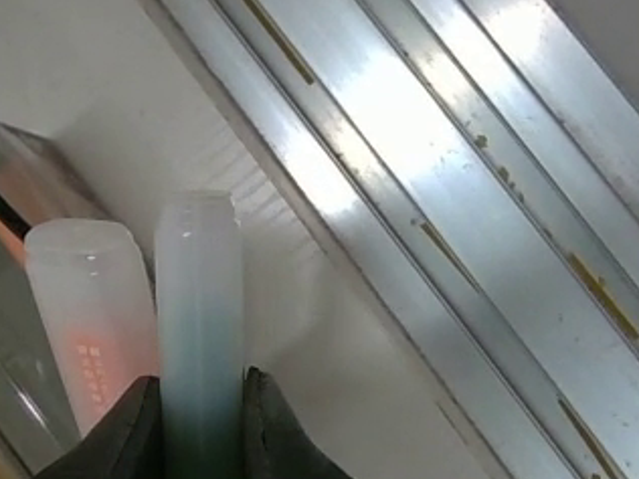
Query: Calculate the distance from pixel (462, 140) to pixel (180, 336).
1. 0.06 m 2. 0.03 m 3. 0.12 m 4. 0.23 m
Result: 3
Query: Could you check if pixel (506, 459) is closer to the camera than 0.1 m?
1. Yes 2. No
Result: 2
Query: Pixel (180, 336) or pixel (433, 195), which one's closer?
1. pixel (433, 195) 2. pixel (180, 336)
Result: 2
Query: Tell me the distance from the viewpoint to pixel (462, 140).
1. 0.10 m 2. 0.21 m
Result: 2
